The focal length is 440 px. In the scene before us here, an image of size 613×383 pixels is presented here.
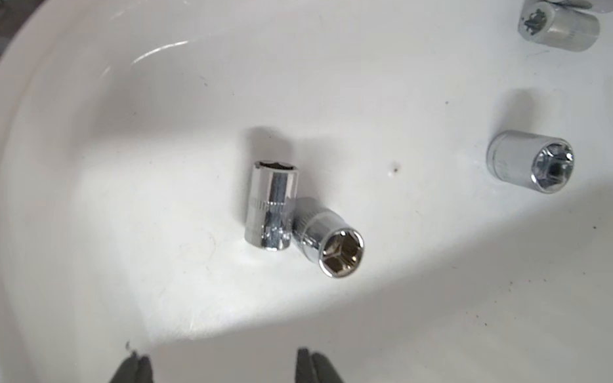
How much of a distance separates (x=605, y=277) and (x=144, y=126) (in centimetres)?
19.4

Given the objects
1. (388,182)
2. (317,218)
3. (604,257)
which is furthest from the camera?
(604,257)

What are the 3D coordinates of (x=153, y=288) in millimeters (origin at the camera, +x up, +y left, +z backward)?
(-30, 53, -148)

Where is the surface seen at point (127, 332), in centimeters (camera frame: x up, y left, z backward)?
(-4.4, 6.0, -14.6)

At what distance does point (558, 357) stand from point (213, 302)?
0.410 feet

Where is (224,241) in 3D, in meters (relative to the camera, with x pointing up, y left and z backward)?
(-0.016, 0.030, -0.155)

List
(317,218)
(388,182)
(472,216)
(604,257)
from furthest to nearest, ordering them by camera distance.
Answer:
(604,257) > (472,216) > (388,182) > (317,218)

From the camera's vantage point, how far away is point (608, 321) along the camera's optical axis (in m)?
0.195

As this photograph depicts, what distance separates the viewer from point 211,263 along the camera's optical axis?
6.09 inches

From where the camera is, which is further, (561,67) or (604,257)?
(604,257)

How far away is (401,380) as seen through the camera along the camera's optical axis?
187 millimetres

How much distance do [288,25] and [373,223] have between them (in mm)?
77

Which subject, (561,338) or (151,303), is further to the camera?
(561,338)

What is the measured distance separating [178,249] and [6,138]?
0.087 m

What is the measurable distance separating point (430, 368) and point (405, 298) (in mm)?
25

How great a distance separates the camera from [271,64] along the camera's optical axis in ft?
0.472

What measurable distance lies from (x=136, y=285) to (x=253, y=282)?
0.041m

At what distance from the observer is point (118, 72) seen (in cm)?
12.3

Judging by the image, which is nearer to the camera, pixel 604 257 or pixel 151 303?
pixel 151 303

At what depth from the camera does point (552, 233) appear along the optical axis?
21.6 centimetres

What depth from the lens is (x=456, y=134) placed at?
0.183m

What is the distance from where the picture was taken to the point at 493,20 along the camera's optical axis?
0.576 feet

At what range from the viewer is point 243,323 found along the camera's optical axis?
0.166m
